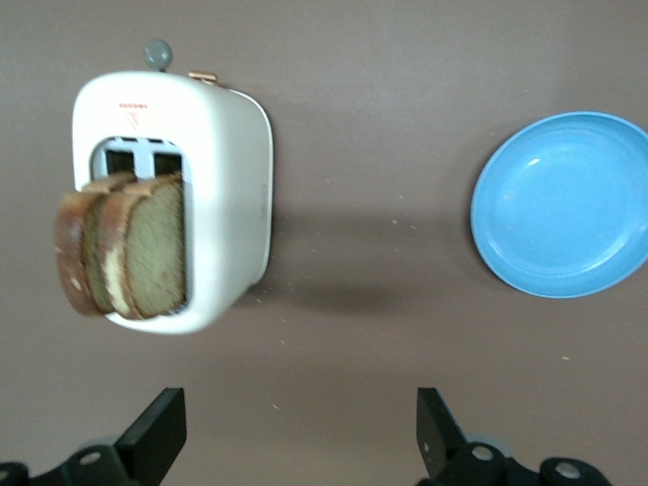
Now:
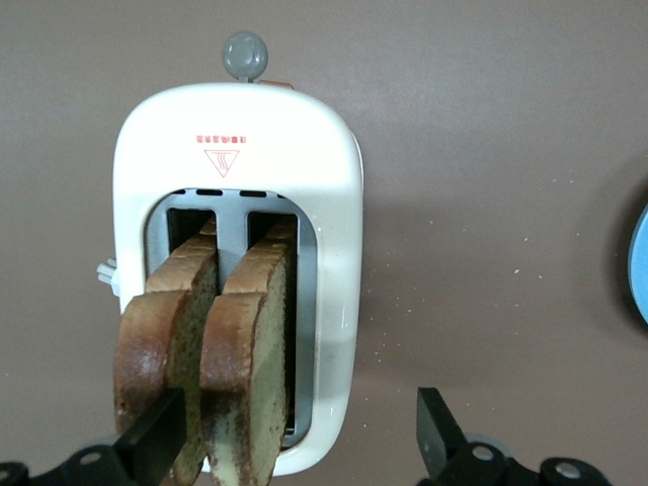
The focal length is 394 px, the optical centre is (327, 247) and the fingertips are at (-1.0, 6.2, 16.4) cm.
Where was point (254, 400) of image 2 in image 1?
[133, 252]
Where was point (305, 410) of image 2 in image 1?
[191, 285]
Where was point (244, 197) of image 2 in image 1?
[150, 143]
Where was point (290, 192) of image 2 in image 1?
[175, 140]
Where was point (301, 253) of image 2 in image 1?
[185, 180]
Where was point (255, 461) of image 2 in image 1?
[135, 288]
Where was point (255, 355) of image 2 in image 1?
[134, 226]
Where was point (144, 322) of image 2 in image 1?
[73, 203]
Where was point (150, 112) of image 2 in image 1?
[93, 88]
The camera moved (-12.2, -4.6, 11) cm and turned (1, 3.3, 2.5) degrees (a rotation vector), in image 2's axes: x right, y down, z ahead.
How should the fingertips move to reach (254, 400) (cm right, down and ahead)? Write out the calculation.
In image 1: (133, 252)
Lens distortion: small
With the camera's turn undone = (133, 252) rotated by (-1, -3.3, -2.5) degrees = (104, 268)
Disparity in x = 104 - 254 = -150 px
Pixels from centre = 104 - 327 = -223 px
Depth = (focal length × move right - pixels from centre × move ahead) / disparity = (394 × (-12.2) - (-223) × 11) / (-150) = (-4806.8 - (-2453)) / (-150) = -2353.8 / (-150) = 15.7 cm
Right of the camera = (x - centre x) × depth / focal length = (254 - 327) × 15.7 / 394 = -2.9 cm
Down from the camera = (y - centre y) × depth / focal length = (400 - 247) × 15.7 / 394 = 6.1 cm
From the fingertips = (right, down, depth) - fingertips = (-2.9, 6.1, 15.7) - (-1.0, 6.2, 16.4) = (-1.9, -0.1, -0.7) cm
Between the fingers? yes
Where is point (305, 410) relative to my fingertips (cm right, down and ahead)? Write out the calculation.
In image 1: (191, 285)
Lens distortion: small
With the camera's turn undone = (191, 285) rotated by (-1, -3.3, -2.5) degrees = (167, 299)
Disparity in x = 167 - 305 = -138 px
Pixels from centre = 167 - 327 = -160 px
Depth = (focal length × move right - pixels from centre × move ahead) / disparity = (394 × (-12.2) - (-160) × 11) / (-138) = (-4806.8 - (-1760)) / (-138) = -3046.8 / (-138) = 22.1 cm
Right of the camera = (x - centre x) × depth / focal length = (305 - 327) × 22.1 / 394 = -1.2 cm
Down from the camera = (y - centre y) × depth / focal length = (410 - 247) × 22.1 / 394 = 9.1 cm
From the fingertips = (right, down, depth) - fingertips = (-1.2, 9.1, 22.1) - (-1.0, 6.2, 16.4) = (-0.2, 2.9, 5.7) cm
Between the fingers? no
